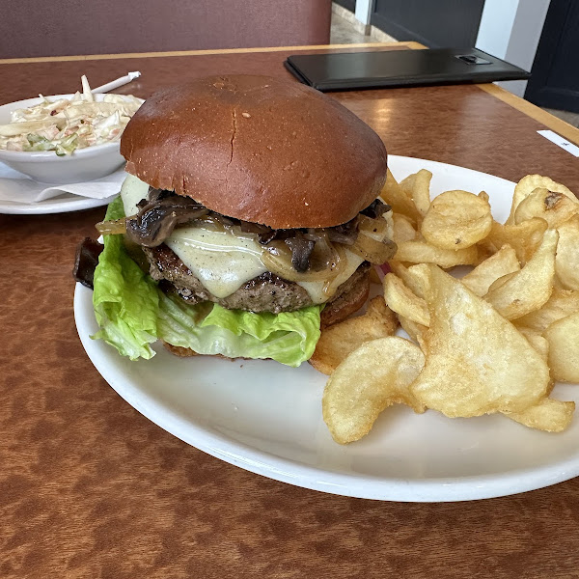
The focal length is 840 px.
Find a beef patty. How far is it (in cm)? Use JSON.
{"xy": [246, 294], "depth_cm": 36.0}
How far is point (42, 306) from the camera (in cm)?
39.8
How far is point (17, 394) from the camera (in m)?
0.348
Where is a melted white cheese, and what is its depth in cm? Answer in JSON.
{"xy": [221, 253], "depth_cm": 35.9}
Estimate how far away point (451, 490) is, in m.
0.293
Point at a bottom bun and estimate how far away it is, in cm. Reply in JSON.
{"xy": [327, 313], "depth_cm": 38.5}
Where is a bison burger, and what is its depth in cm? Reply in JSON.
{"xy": [241, 220], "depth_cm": 35.2}
